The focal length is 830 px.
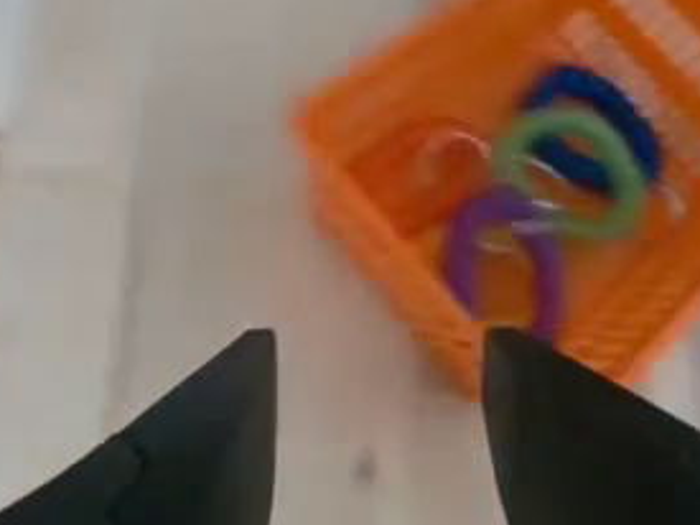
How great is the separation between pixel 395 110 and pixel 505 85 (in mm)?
56

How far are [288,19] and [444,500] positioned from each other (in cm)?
17.5

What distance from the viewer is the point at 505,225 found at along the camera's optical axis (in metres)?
0.27

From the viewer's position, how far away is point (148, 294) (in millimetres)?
254

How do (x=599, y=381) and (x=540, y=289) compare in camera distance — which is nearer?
(x=599, y=381)

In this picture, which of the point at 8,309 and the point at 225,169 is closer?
the point at 8,309

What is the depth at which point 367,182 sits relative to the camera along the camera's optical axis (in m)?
0.28

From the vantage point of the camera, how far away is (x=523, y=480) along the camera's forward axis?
0.303 ft

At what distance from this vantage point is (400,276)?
0.806ft

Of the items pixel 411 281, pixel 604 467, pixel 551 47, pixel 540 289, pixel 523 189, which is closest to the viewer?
pixel 604 467

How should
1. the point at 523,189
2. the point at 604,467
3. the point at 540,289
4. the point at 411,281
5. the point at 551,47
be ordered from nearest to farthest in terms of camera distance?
1. the point at 604,467
2. the point at 411,281
3. the point at 540,289
4. the point at 523,189
5. the point at 551,47

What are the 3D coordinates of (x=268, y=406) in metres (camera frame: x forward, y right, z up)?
(0.091, -0.009, -0.016)

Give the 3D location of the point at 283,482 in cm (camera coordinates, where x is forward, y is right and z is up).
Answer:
(24.6, -2.0, -6.5)

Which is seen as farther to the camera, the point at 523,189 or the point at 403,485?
the point at 523,189

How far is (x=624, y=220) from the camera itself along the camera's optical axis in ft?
0.95

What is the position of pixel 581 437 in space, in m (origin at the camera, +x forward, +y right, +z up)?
(0.079, 0.022, -0.016)

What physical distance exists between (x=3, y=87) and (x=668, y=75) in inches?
9.08

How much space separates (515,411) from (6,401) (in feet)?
0.60

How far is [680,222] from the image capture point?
299 mm

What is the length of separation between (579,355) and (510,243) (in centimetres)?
4.2

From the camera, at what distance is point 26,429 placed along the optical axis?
23.3 centimetres

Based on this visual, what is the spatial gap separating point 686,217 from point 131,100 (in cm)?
20.0

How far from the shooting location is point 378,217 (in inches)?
9.11
